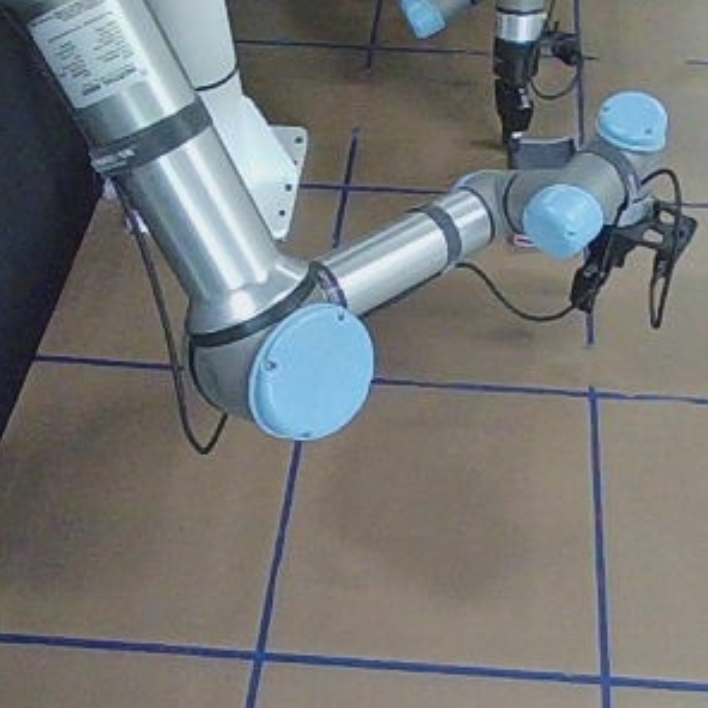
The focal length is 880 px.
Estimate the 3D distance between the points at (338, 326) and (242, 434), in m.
0.518
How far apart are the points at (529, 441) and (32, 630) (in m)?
0.658
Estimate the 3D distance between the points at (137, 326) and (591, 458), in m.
0.680
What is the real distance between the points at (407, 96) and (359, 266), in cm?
82.4
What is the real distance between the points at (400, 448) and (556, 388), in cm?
24.0
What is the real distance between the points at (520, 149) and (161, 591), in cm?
93.2
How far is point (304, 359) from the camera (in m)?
0.708
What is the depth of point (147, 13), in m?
0.618
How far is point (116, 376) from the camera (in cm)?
125.3
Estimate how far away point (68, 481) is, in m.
1.153
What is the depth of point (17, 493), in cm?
114.1
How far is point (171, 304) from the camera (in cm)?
132.9
